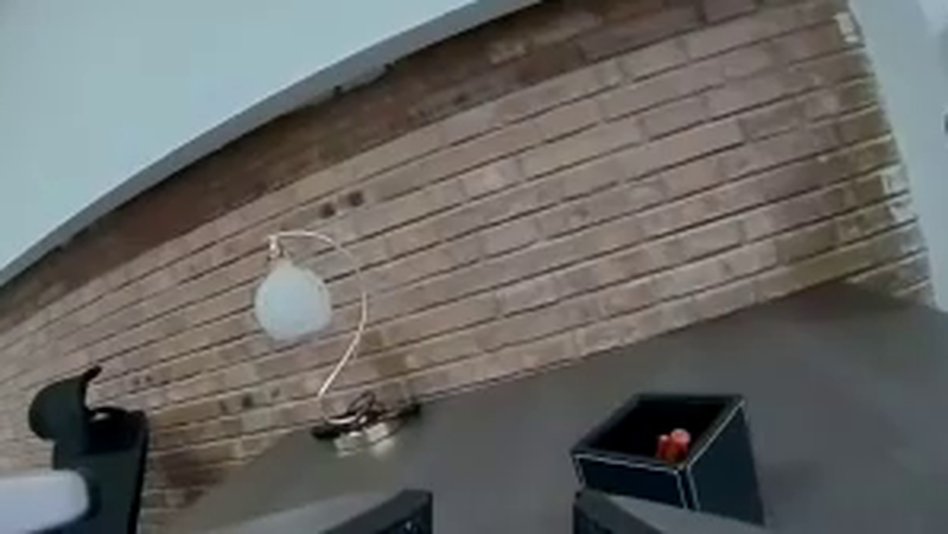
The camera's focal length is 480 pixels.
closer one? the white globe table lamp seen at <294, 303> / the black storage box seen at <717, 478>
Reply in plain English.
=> Should be the black storage box.
